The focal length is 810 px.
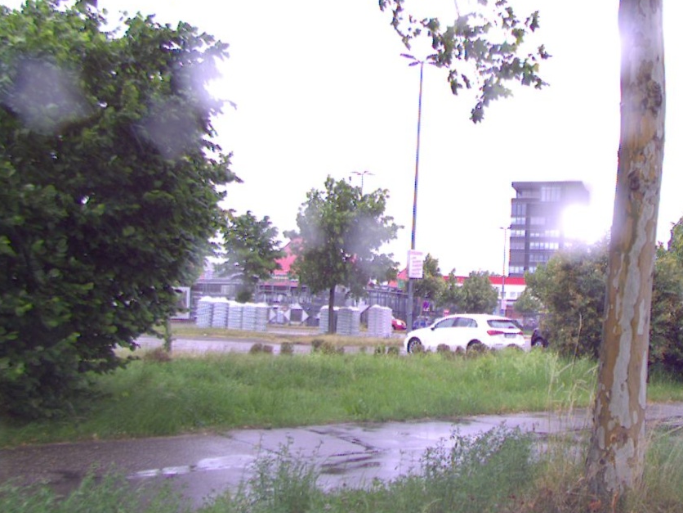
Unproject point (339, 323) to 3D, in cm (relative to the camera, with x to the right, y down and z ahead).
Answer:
(-1, 312, 3930)

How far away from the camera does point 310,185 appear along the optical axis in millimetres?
38984

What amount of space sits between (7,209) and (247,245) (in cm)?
4997

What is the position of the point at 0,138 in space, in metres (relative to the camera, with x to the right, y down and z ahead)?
(-3.49, -1.15, 9.08)

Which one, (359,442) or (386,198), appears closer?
(359,442)

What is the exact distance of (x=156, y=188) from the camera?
29.2 ft

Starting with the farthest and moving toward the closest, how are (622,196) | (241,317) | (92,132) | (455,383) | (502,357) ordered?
(241,317) > (502,357) > (455,383) > (92,132) > (622,196)

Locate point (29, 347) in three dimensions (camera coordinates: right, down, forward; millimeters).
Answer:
(-3525, 1022, 9780)

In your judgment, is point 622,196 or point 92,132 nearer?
point 622,196

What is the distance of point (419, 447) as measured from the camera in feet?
28.6

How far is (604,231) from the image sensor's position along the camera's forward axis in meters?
18.1

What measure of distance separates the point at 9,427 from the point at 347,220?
27.8 metres

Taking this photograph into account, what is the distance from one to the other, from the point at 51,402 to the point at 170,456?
2600 mm

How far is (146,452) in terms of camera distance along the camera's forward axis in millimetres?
8206

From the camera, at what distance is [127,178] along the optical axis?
8972mm

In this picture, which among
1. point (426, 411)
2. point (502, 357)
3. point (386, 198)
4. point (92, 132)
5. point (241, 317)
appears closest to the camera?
point (92, 132)

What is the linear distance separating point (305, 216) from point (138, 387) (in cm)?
2592

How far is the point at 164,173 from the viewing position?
360 inches

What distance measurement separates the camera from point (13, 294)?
8.87 m

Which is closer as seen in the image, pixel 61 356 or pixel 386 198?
pixel 61 356

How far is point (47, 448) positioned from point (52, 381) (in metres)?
1.76

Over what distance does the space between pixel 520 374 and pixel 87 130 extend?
929 cm

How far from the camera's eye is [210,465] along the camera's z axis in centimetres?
766
